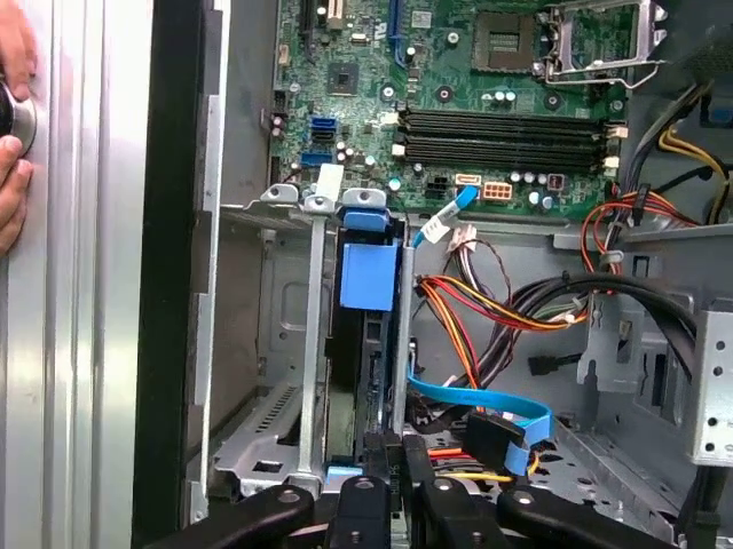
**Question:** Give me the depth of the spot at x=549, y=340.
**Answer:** 13.3in.

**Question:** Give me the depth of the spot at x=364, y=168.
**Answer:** 12.6in.

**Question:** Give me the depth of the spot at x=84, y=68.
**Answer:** 13.5in.

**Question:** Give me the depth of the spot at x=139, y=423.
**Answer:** 6.8in.

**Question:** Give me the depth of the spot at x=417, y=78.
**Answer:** 12.5in.

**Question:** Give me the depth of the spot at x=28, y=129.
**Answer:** 13.5in.

